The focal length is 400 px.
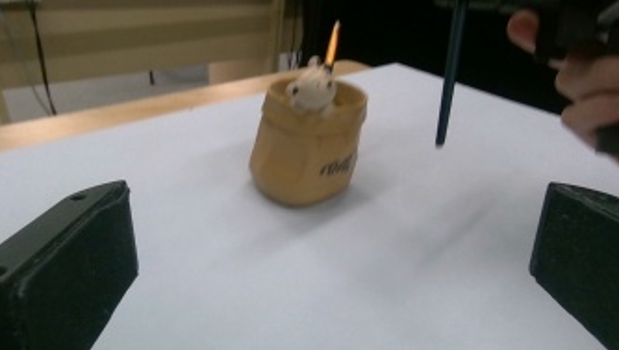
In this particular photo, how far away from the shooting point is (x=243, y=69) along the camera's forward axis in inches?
83.47

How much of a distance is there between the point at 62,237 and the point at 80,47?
5.253ft

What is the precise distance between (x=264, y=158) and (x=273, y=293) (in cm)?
10.5

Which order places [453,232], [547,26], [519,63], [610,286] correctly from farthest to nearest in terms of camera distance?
1. [519,63]
2. [453,232]
3. [547,26]
4. [610,286]

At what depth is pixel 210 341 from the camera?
0.639 feet

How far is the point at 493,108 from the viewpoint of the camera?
54.6 cm

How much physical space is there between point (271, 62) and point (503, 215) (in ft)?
5.791

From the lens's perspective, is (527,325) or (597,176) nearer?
(527,325)

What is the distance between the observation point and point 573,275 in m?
0.084

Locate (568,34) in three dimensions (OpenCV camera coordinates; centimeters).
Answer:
(14.1, -7.7, 22.8)

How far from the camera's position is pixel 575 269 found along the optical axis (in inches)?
3.30

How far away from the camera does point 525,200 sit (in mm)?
351

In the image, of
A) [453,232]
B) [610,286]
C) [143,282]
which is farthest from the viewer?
[453,232]

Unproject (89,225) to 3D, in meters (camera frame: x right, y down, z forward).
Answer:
(-0.041, 0.009, 0.072)

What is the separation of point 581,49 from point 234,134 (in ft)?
0.924

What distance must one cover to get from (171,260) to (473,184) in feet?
0.875

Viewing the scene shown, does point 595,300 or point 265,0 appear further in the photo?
point 265,0

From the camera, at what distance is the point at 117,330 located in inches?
7.59

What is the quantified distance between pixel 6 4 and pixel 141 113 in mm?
1135

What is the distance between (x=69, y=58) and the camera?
138.4 centimetres

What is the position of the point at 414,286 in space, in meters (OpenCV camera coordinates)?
(0.064, 0.068, 0.247)

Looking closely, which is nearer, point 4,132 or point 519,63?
point 4,132

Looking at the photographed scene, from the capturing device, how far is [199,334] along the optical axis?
0.650 ft
